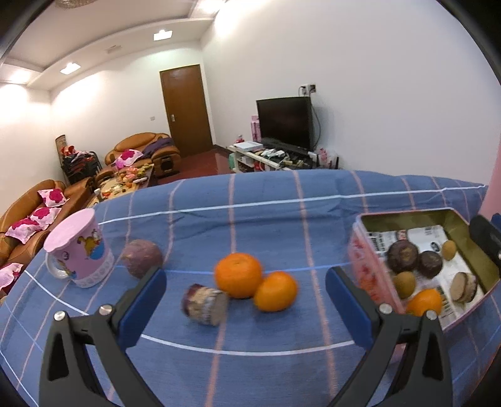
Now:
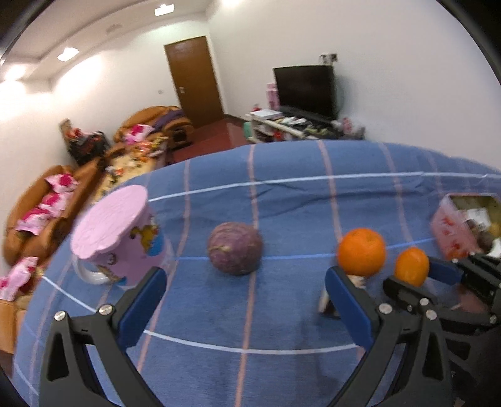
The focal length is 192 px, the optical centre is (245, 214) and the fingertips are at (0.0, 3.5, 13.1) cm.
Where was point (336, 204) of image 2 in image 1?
[234, 230]
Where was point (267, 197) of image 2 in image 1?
[180, 223]
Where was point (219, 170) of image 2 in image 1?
[151, 200]
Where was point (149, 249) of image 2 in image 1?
[91, 254]
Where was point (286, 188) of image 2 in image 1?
[194, 216]
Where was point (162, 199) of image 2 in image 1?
[113, 221]
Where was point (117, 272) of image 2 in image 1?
[69, 266]
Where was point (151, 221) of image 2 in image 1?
[93, 234]
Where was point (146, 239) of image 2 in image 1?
[89, 246]
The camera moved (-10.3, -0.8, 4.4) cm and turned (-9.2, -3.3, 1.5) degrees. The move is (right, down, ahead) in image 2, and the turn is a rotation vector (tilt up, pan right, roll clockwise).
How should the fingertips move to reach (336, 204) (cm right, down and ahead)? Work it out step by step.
Same point in image 1: (234, 230)
Lens distortion: too large to triangulate
Depth by eye ≈ 20.0 cm
Right of the camera ≈ 10.4 cm
Down from the camera ≈ -1.1 cm
Offset = (right, down, depth) − fingertips = (10.4, -1.1, 20.0) − (0.0, 3.5, 13.1) = (10.4, -4.6, 6.9) cm
Would closing now pinch that exact spot? no
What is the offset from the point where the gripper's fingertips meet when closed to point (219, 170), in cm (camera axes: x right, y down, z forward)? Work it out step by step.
Same point in image 1: (151, 200)
Lens distortion: too large to triangulate
Depth by eye ≈ 23.8 cm
Right of the camera = (x − centre x) × depth / focal length = (219 − 245) × 23.8 / 192 = -3.2 cm
Down from the camera = (y − centre y) × depth / focal length = (170 − 214) × 23.8 / 192 = -5.5 cm
Offset = (right, down, depth) − fingertips = (-3.2, -5.5, 23.8) − (0.0, 3.5, 13.1) = (-3.2, -9.0, 10.7) cm
Would closing now pinch that exact spot? no
